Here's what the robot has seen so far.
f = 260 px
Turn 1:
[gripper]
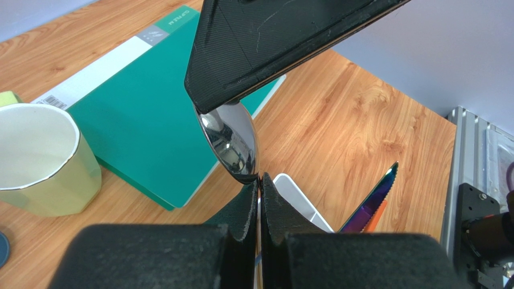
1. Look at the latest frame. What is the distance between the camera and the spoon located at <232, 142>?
Approximately 4.3 inches.
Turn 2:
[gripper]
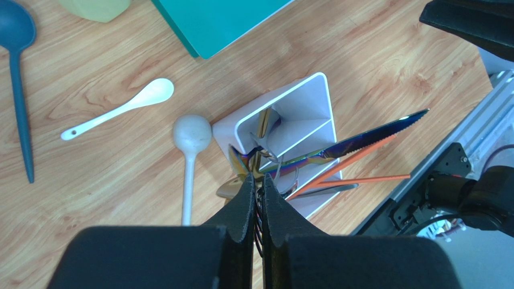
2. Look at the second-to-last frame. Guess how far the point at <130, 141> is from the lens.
Approximately 13.1 inches.
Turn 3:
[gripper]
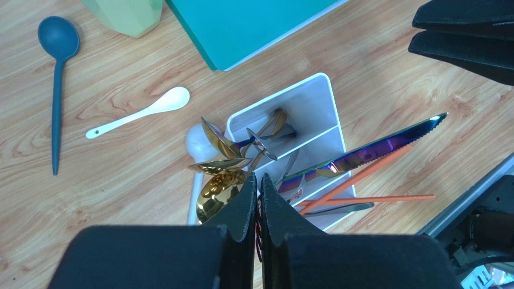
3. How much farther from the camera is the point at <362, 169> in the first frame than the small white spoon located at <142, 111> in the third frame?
4.5 inches.
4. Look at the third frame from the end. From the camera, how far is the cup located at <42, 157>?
Approximately 10.8 inches.
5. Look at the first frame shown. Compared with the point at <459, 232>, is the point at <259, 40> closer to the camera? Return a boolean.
True
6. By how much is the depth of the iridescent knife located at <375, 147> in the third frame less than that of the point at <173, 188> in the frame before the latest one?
3.2 inches.
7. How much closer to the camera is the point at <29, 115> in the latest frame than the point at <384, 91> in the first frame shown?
9.8 inches.
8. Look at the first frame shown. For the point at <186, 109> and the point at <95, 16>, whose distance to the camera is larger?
The point at <95, 16>.
